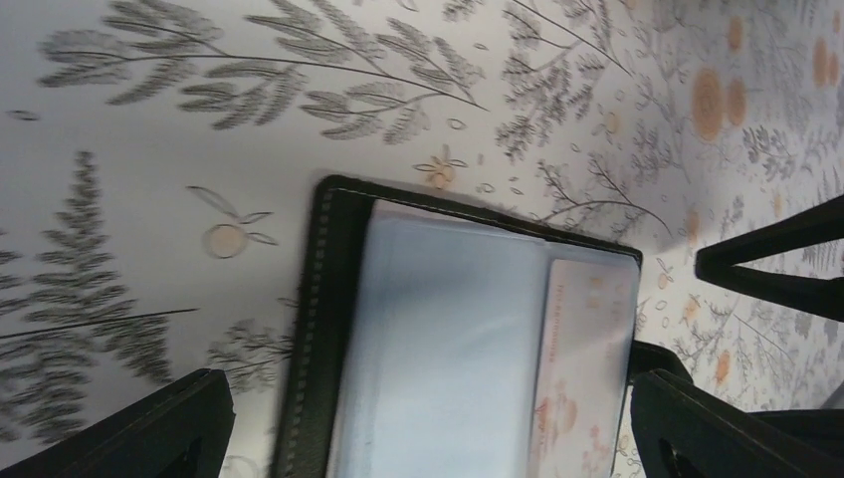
In distance from the camera, the white credit card at (590, 306) compared with the card holder at (346, 196) is farther.
The side of the image the card holder at (346, 196) must move toward to reach the white credit card at (590, 306) is the right.
For the card holder at (346, 196) versus the white credit card at (590, 306) in the camera frame, the vertical direction is up.
